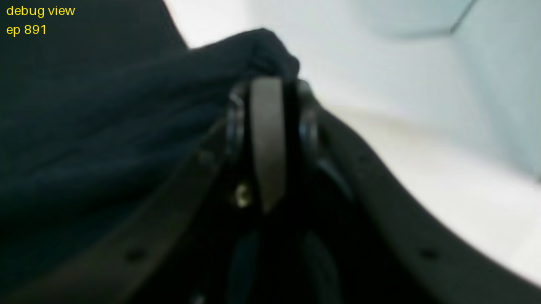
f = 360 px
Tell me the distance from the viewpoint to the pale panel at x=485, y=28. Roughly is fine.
8in.
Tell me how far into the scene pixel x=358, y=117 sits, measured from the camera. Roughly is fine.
8in.
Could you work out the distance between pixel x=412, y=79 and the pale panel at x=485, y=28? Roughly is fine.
2in.
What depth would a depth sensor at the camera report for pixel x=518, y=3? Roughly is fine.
7in.
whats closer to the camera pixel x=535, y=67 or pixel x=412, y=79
Pixel x=535, y=67.
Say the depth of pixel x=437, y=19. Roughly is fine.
9in.
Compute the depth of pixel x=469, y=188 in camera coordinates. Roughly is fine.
7in.
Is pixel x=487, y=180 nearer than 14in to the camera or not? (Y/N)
Y.
